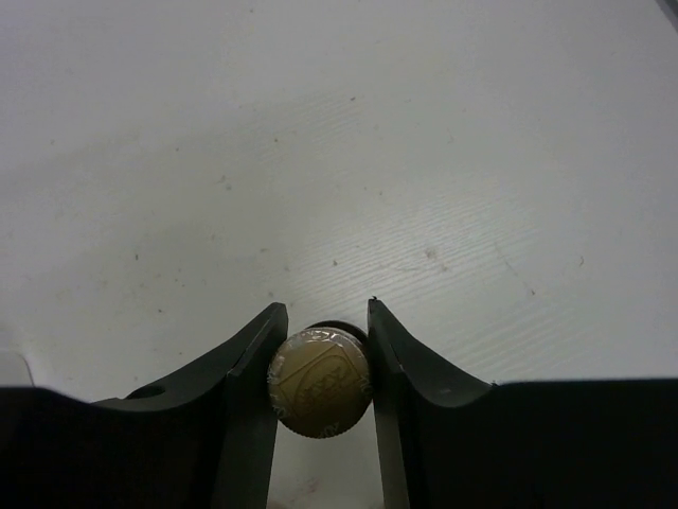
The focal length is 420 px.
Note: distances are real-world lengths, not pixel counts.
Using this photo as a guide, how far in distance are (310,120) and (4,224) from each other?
22.4 cm

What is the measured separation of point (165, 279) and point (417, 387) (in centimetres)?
23.7

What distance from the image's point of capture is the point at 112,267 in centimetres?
27.6

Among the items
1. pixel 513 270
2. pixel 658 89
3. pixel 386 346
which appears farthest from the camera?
pixel 658 89

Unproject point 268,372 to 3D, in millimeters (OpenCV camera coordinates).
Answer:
(-19, 30, 110)

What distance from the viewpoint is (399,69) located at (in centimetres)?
29.7

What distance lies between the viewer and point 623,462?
1.16 inches

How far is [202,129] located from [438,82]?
170 mm

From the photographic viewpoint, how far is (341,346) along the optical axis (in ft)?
0.35

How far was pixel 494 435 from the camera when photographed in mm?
35

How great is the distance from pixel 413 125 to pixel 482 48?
80 millimetres

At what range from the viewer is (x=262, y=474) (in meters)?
0.10

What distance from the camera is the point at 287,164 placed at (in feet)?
0.94

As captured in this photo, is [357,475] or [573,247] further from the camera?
[573,247]

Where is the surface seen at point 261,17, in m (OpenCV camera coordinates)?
(-0.060, -0.182, 0.312)

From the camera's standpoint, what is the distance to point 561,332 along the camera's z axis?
0.832 ft

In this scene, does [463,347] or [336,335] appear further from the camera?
[463,347]

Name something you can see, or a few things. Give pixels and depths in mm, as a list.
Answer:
- slim dark bottle (317, 382): 103 mm
